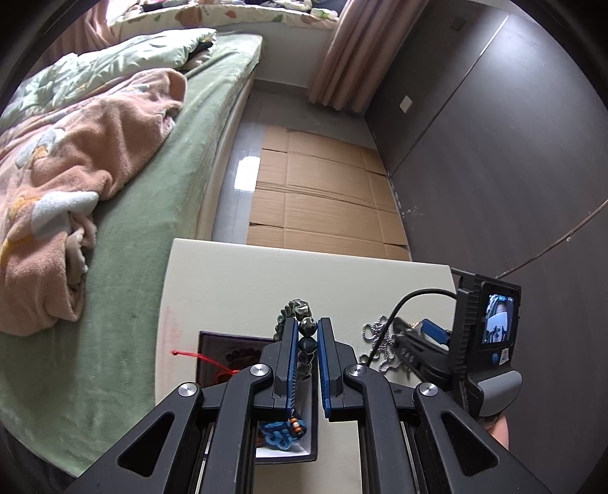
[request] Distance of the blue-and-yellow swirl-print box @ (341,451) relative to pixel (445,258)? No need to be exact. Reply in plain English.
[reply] I'd need a view that shows the blue-and-yellow swirl-print box, and this one doesn't.
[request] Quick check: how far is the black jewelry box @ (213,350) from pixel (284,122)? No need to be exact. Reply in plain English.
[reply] Straight-line distance, the black jewelry box @ (213,350) to pixel (284,122): 129 cm.
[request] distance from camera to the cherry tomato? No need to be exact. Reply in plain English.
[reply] This image doesn't seem to have a cherry tomato in it.
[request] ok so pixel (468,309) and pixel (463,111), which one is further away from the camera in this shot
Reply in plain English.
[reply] Seen from the camera, of pixel (468,309) and pixel (463,111) the further one is pixel (463,111).
